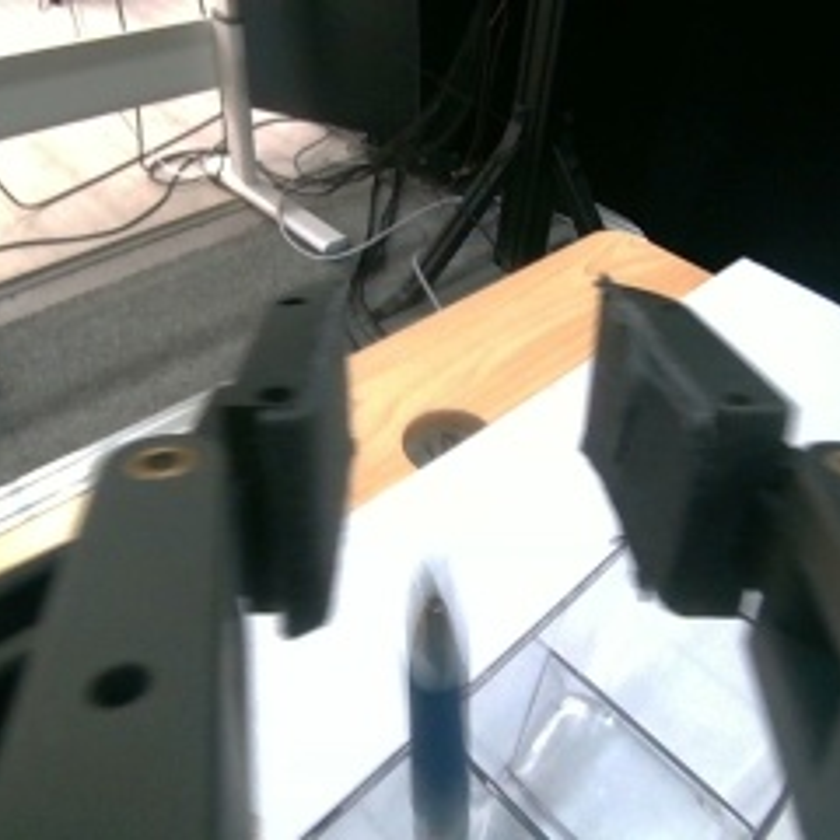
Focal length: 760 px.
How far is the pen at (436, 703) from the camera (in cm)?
14.9
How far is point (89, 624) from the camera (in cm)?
5.8
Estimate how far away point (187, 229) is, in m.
1.770
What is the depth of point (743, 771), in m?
0.254
